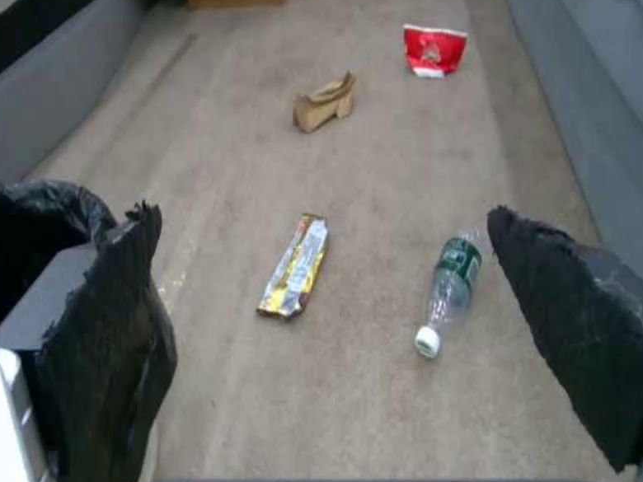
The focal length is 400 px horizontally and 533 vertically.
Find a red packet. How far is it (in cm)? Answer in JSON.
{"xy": [434, 49], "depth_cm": 106.3}
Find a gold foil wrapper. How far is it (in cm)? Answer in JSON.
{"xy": [291, 284], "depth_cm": 66.9}
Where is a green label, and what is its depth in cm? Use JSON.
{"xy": [462, 258], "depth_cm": 58.8}
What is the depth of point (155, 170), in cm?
95.5
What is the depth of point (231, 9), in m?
1.598
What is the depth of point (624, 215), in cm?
59.1
